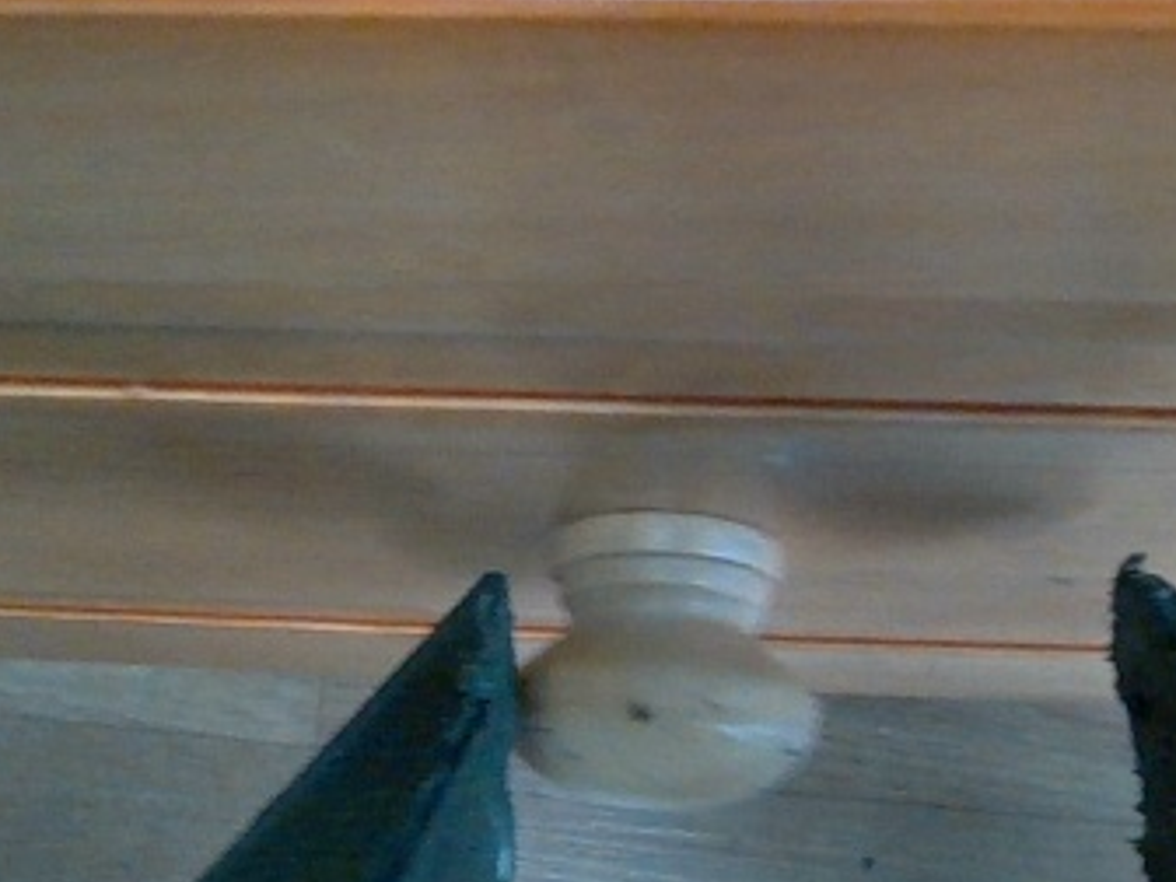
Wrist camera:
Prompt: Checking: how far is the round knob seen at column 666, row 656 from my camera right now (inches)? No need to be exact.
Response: 4 in

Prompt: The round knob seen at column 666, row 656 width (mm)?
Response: 17 mm

